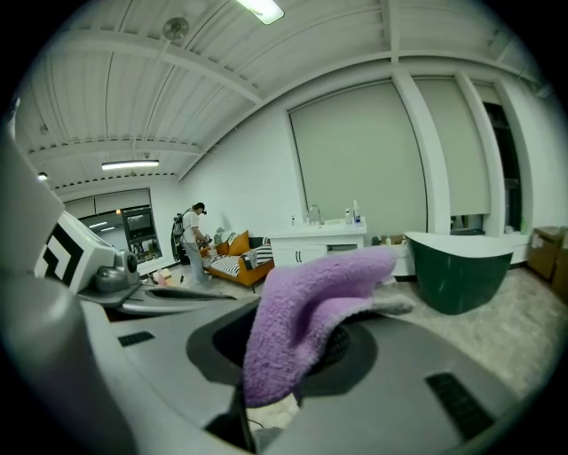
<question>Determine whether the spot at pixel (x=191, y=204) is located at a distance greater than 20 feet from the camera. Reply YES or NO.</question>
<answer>NO</answer>
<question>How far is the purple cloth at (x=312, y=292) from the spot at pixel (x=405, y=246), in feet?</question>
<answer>5.8 feet</answer>
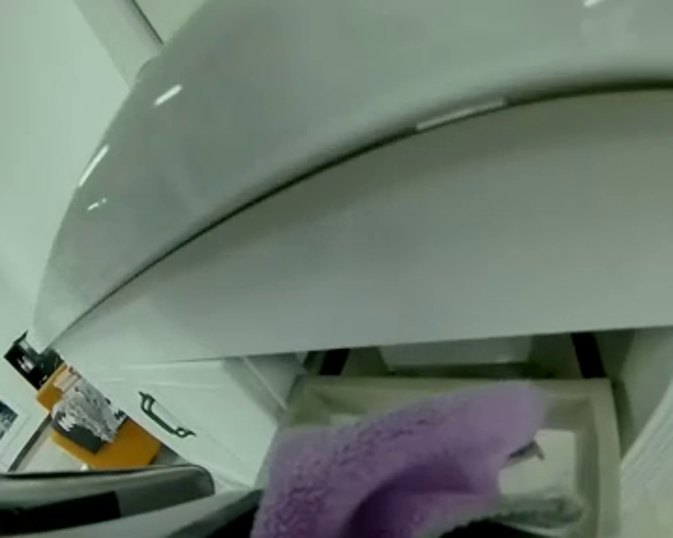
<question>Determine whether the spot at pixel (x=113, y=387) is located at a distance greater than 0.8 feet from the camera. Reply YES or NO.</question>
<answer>YES</answer>
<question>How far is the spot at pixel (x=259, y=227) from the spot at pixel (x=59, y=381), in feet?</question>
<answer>7.8 feet</answer>
